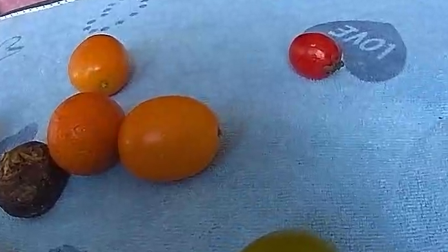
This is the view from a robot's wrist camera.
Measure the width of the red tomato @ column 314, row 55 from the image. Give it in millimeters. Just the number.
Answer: 27
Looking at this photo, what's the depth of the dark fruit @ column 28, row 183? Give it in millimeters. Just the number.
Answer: 150
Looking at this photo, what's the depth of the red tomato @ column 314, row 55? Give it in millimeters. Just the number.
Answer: 195
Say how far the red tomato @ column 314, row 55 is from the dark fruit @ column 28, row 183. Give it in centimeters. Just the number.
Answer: 15.1
